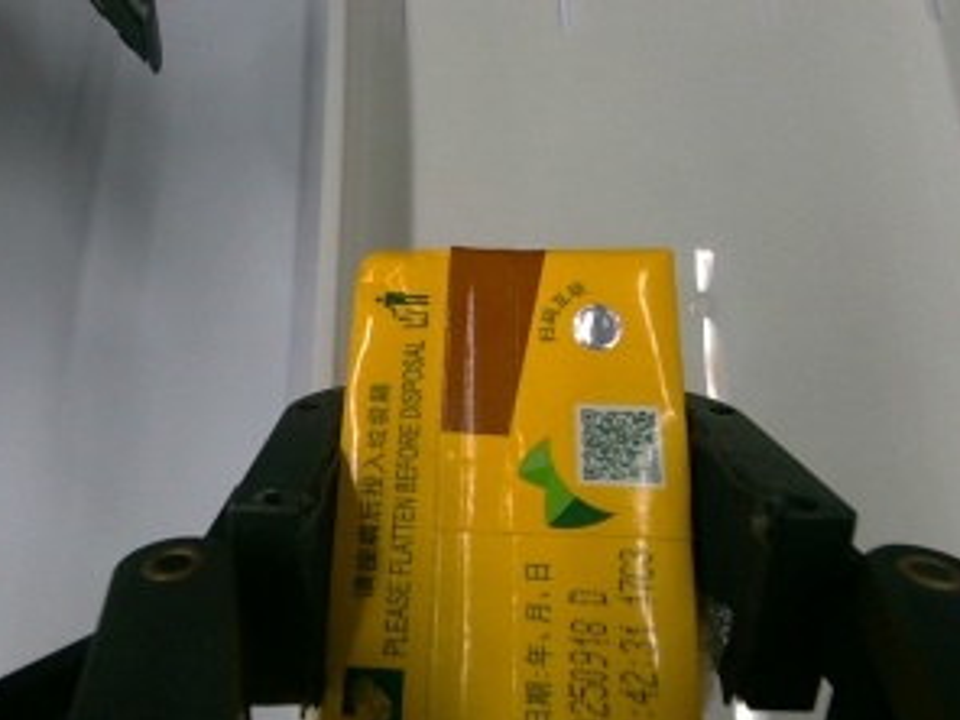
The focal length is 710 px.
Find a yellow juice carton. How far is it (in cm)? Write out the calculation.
Pixel: (514, 325)
Edges: (338, 514), (689, 514)
Span in pixels = 689 - 338 = 351 px
Actual span ≈ 3.7 cm
Depth = focal length · actual span / span in pixels = 710 · 3.7 / 351 = 7.5 cm
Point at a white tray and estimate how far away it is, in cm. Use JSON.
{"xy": [724, 147], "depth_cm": 22.2}
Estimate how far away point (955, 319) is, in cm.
20.0
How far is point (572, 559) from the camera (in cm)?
7.3
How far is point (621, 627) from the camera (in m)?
0.07
